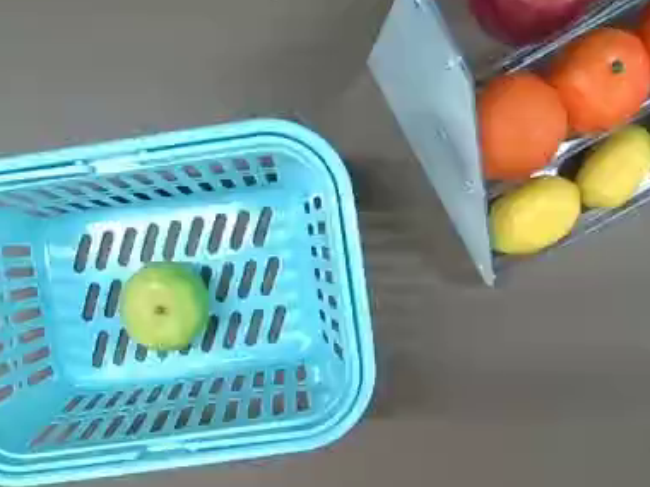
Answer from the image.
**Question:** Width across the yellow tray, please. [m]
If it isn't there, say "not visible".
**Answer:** not visible

**Question:** Please report the distance between the lens and the green apple. [m]
If it isn't there, say "not visible".
**Answer:** About 0.577 m.

